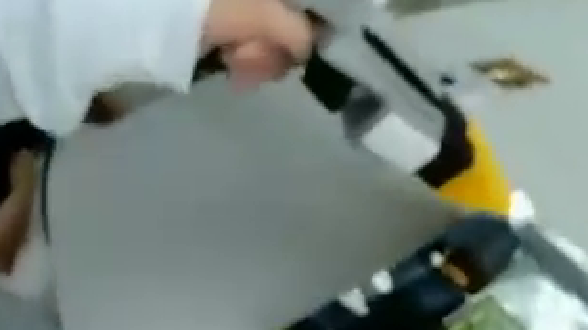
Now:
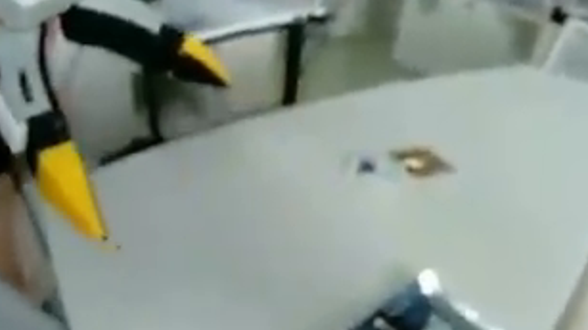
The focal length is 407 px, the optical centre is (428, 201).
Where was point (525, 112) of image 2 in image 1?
out of view
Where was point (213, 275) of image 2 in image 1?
[249, 228]
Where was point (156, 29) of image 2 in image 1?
moved
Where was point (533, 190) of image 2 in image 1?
out of view
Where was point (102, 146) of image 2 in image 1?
hidden
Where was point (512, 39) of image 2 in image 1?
out of view
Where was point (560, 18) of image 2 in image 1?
out of view
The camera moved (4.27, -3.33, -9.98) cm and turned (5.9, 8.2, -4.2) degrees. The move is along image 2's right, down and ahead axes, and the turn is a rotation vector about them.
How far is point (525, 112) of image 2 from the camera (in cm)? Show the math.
Match in image 1: out of view, so can't triangulate
Depth ≈ 78.2 cm
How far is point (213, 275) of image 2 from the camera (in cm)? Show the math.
Match in image 1: (249, 228)
Lens distortion: too large to triangulate
Depth ≈ 30.4 cm
